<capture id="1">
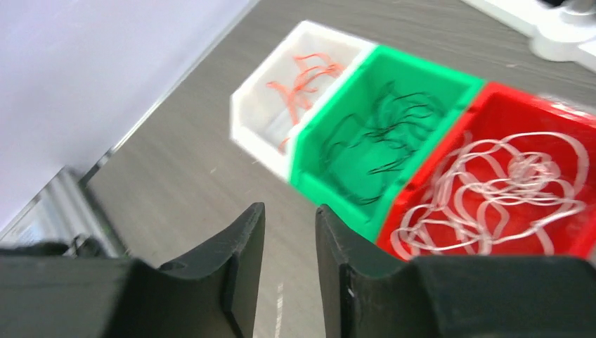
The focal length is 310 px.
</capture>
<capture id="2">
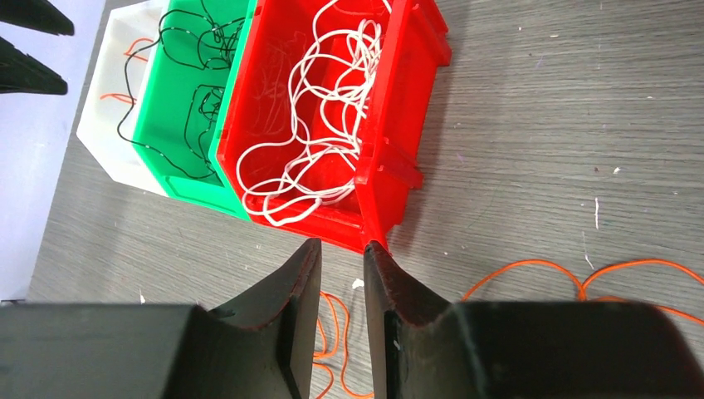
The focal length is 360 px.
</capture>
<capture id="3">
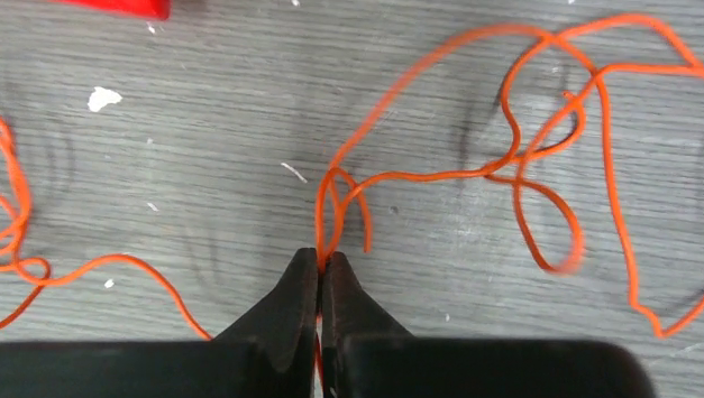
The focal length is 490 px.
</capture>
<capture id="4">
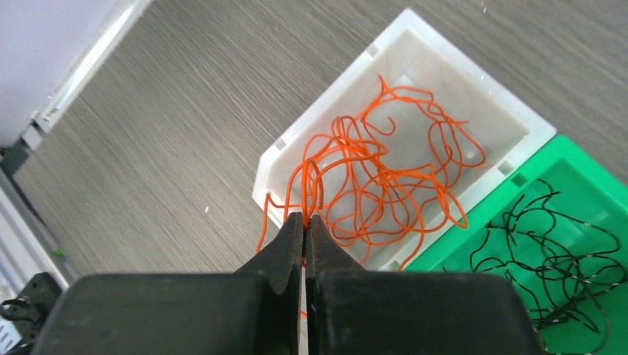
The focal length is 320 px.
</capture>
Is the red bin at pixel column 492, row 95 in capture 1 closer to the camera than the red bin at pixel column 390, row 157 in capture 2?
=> No.
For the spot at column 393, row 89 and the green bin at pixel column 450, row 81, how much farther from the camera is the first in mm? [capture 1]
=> 64 mm.
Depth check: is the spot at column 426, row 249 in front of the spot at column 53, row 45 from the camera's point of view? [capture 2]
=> Yes.
